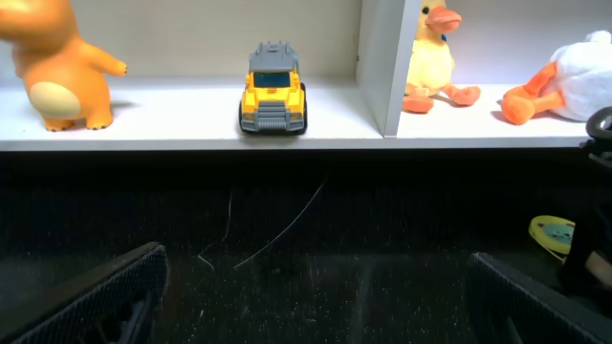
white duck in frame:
Yes.
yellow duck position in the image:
430,57
